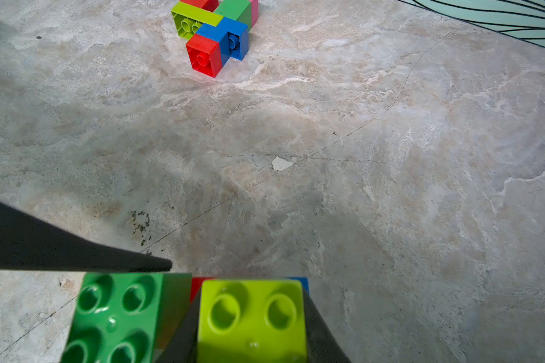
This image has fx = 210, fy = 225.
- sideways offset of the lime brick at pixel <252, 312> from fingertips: Right: 0.1 cm.
